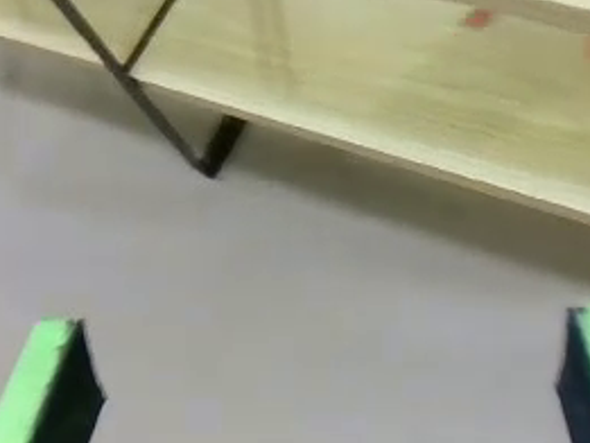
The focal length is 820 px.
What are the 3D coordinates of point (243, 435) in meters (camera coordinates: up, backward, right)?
(-0.167, -0.622, -0.040)

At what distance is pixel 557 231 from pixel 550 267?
0.098ft

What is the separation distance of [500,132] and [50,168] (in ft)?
1.576

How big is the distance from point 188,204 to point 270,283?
0.372 feet

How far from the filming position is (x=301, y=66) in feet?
1.791

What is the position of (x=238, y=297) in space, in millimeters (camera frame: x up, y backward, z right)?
(-63, -671, -46)

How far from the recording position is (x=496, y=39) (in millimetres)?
507

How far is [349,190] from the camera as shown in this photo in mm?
681

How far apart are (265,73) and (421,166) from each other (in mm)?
132

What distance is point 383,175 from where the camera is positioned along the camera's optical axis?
2.218 feet

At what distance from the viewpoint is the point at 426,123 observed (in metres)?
0.500

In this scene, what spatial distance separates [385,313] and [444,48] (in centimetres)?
21.5

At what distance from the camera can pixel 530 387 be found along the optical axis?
56.9 cm

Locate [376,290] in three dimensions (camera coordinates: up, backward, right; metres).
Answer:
(-0.054, -0.637, 0.063)

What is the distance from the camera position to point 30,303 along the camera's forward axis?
28.81 inches

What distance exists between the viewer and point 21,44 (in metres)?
0.646

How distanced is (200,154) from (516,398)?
35.6cm

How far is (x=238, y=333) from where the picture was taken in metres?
0.658
